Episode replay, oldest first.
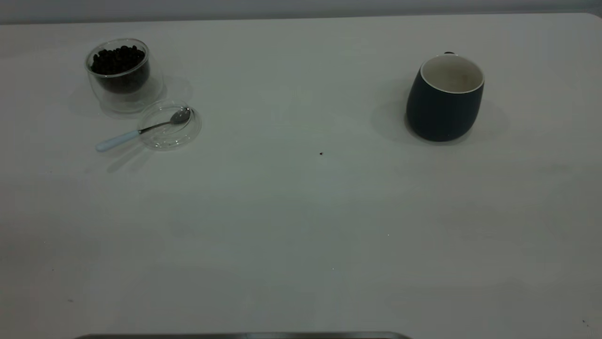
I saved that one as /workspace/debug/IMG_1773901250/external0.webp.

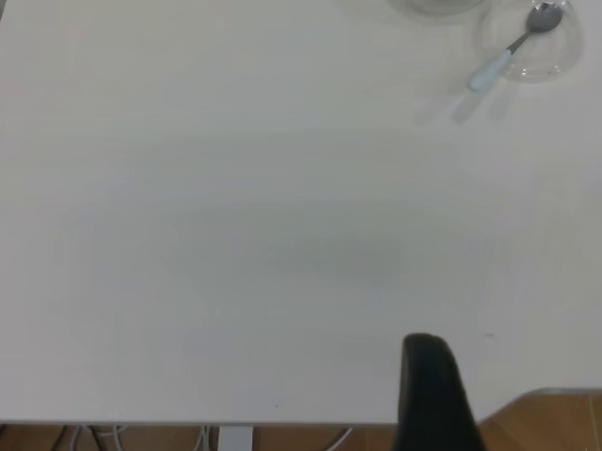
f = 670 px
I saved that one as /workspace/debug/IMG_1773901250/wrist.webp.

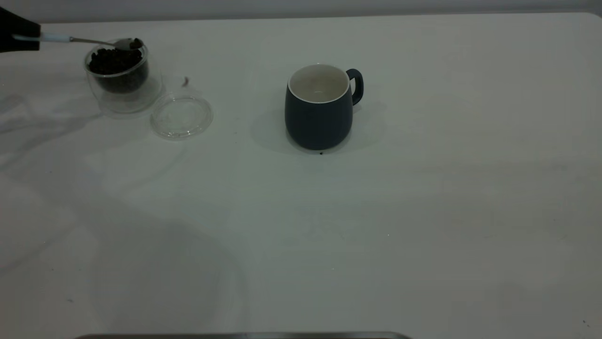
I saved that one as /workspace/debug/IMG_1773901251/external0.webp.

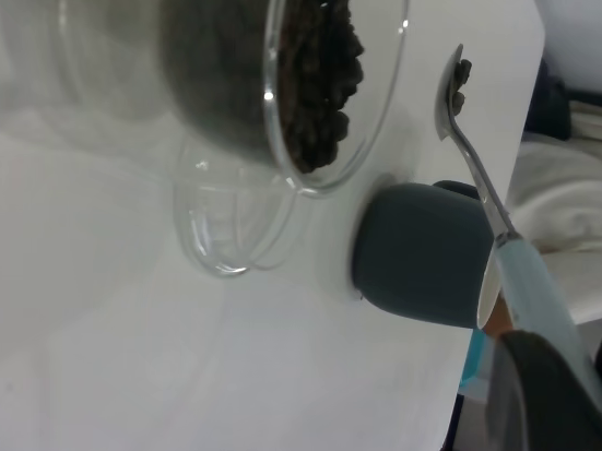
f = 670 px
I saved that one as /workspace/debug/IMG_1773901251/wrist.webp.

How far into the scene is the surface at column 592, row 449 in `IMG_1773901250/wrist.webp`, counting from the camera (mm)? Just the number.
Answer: 1477
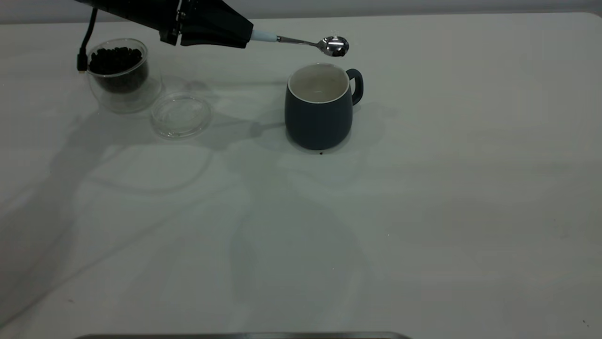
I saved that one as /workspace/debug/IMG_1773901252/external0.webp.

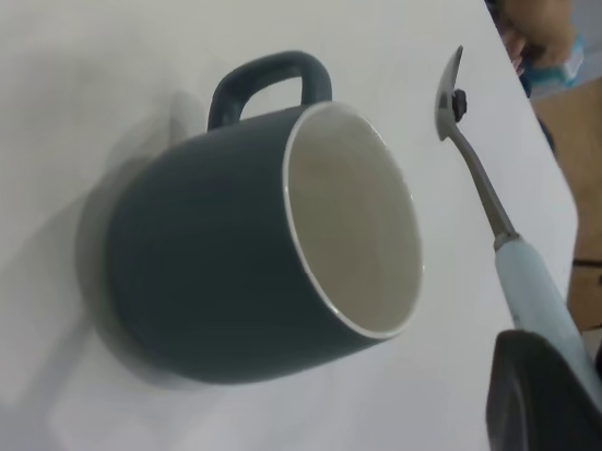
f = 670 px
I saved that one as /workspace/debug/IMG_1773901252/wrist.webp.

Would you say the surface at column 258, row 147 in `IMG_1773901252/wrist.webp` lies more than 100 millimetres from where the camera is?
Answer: yes
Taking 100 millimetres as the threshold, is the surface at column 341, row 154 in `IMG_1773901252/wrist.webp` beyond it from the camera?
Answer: yes
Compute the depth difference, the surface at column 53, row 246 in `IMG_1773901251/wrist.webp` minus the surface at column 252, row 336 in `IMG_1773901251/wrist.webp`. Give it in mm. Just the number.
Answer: -140
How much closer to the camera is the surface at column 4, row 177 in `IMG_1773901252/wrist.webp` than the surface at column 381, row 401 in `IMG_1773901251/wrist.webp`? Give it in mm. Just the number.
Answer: 390
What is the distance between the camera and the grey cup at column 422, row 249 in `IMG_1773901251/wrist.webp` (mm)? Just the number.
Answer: 430
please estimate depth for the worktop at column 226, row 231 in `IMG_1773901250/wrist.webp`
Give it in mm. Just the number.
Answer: 528
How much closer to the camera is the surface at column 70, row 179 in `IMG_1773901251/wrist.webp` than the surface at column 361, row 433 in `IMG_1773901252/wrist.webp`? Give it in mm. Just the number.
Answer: 127
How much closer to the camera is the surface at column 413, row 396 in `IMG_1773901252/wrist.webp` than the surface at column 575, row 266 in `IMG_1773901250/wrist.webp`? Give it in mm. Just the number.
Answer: 96
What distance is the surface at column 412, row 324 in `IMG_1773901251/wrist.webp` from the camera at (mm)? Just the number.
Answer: 668
